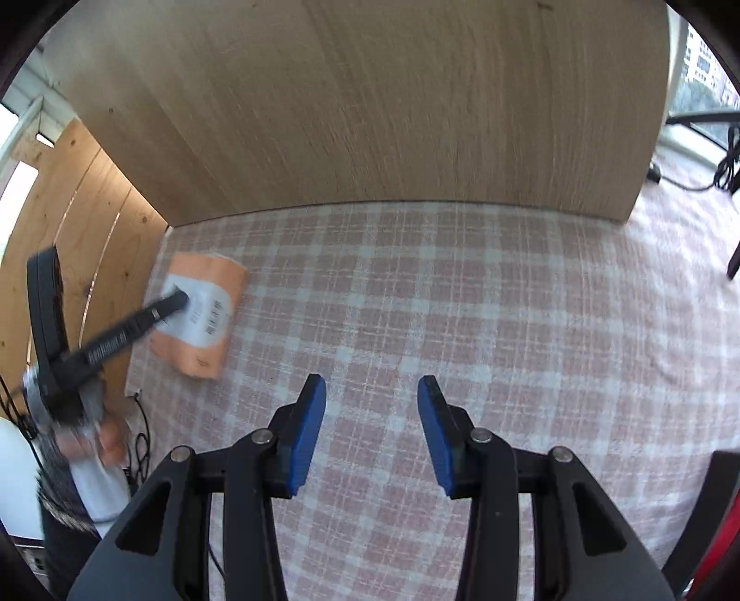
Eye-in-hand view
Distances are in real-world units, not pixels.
Point (x=366, y=362) lies at a distance from point (x=225, y=292) of about 15.8 cm.
Straight-line distance, point (x=126, y=287) to point (x=509, y=254): 49.3 cm.
The z-distance from the camera to point (x=498, y=513) is 4.6 cm.
